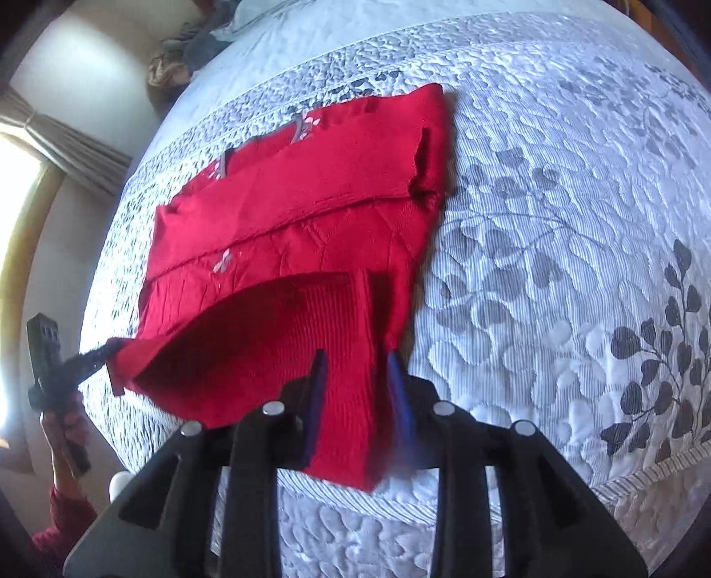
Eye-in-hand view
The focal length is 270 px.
What distance separates the surface at column 350, row 114 from the camera? Answer in inches. Around 11.1 inches
closer to camera: the surface at column 283, row 496 or the surface at column 364, row 121? The surface at column 283, row 496
I need to know which is nearer the camera, the surface at column 388, row 447 or the surface at column 562, row 365. The surface at column 562, row 365
which of the surface at column 567, row 419 and the surface at column 496, row 98 does the camera see from farther away The surface at column 496, row 98
Could you work out the distance between the surface at column 350, row 114 and the surface at column 562, row 365? Answer in inches. Around 13.0 inches
Taking depth into account, what's the distance between the surface at column 283, row 496 and the surface at column 364, row 121? Answer in inches. Around 14.8 inches
What's the as-the-crow-flies distance from the surface at column 388, row 447 to the surface at column 567, row 419? Answer in inches. Around 4.5 inches
